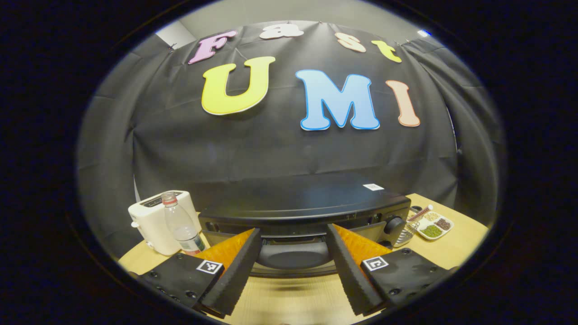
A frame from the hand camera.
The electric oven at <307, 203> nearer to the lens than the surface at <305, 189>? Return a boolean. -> true
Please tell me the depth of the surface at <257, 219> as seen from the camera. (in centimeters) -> 17.7 cm or so.
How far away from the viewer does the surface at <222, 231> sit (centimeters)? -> Roughly 19.1 cm from the viewpoint.
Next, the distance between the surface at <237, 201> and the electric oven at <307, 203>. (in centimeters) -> That's roughly 12.0 cm.
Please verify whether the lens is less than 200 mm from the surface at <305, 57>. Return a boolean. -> false
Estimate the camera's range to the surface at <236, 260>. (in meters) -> 0.077 m, roughly.
